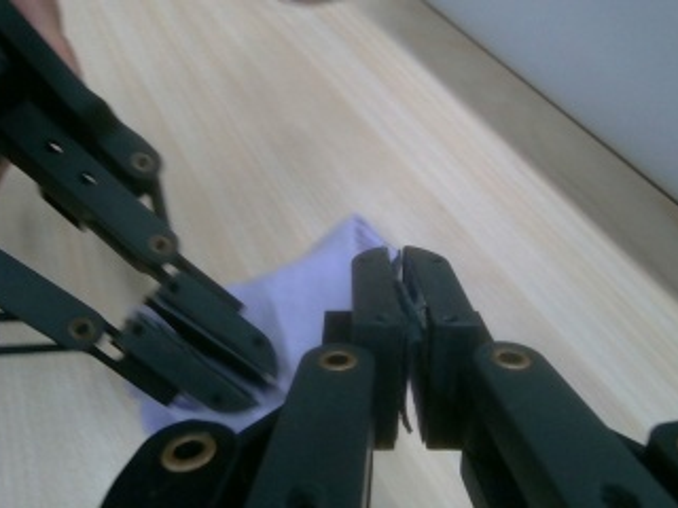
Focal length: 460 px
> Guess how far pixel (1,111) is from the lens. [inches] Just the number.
4.4
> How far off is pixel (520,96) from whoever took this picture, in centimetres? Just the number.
21.0
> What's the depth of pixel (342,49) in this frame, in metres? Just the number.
0.246
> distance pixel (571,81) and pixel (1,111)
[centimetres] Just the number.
19.2
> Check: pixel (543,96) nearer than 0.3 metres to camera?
yep
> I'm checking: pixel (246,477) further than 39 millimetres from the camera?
yep
